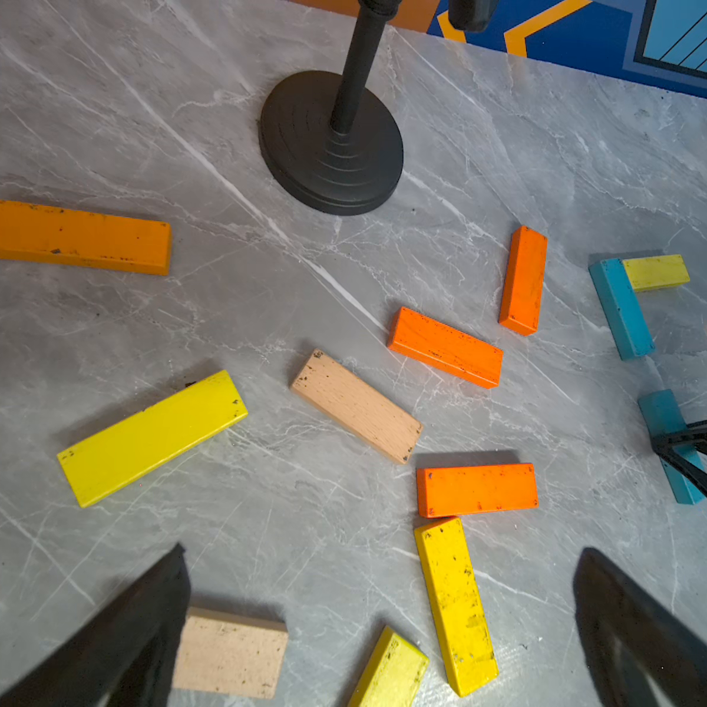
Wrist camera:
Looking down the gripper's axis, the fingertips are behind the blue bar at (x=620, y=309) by 279 mm.
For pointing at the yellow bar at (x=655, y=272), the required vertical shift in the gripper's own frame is down.
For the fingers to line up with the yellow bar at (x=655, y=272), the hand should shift 271 mm right.
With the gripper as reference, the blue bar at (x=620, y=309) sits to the right.
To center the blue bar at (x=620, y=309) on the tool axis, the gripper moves 217 mm right and 48 mm down.
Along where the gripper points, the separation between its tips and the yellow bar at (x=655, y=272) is 324 mm.
